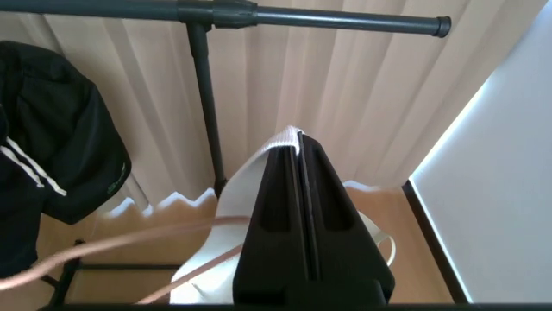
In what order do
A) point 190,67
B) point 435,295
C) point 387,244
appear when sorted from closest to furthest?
1. point 190,67
2. point 387,244
3. point 435,295

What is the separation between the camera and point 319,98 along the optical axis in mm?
1065

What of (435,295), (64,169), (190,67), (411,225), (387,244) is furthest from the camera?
(411,225)

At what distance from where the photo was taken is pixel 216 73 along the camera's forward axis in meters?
0.918

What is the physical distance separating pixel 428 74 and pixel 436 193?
0.612 meters

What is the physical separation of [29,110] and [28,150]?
0.085 meters

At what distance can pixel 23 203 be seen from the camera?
0.616 metres

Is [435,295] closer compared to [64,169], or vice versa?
[64,169]

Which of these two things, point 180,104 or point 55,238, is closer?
point 180,104

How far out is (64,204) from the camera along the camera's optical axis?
70.1cm

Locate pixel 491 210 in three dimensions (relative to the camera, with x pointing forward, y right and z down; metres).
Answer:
(1.050, 0.815, 0.201)

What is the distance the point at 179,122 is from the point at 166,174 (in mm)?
382

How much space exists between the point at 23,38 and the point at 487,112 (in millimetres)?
1514

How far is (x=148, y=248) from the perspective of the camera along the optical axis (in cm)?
134.0

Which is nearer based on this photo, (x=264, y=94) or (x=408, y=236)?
(x=264, y=94)

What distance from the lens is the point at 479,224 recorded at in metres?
1.104

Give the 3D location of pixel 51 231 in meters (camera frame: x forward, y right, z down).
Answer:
(1.359, -1.076, 0.360)

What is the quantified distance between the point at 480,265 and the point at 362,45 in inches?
37.88

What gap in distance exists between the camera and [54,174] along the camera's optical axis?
0.627 metres

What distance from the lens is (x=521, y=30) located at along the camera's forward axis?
89.7 centimetres

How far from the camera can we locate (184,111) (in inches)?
42.38

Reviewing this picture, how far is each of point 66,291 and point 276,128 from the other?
1127 mm

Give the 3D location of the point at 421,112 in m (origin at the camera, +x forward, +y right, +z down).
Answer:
(1.172, 0.616, -0.183)
